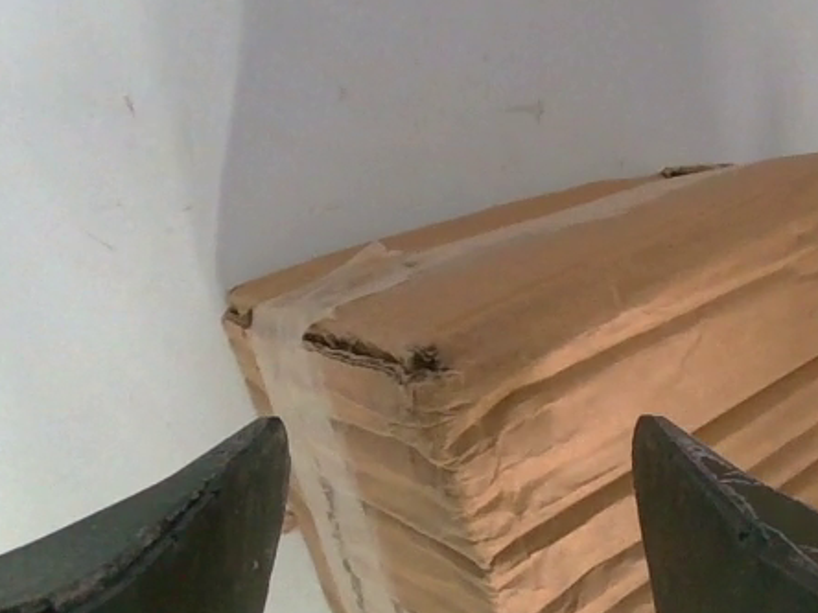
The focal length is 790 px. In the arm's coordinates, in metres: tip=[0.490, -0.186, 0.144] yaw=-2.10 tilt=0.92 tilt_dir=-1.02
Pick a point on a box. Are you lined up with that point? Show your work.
Box: pixel (761, 300)
Where the gripper would land, going straight down: (458, 434)
Error right in the picture: about 0.081 m
Error up in the picture: about 0.023 m
Picture right, in the arm's axes = (cos(yaw), sin(yaw)) = (cos(-2.10), sin(-2.10)) = (-0.505, -0.863)
Picture up, in the arm's axes = (-sin(yaw), cos(yaw)) = (0.863, -0.505)
Move = error right * picture right + error up * picture up = 0.081 * (-0.505, -0.863) + 0.023 * (0.863, -0.505) = (-0.021, -0.082) m
New position = tip + move = (0.490, -0.186) + (-0.021, -0.082) = (0.469, -0.268) m
Distance to move = sqrt((-0.021)^2 + (-0.082)^2) = 0.085 m
Lined up (within 0.02 m)? 0.085 >= 0.02, so no
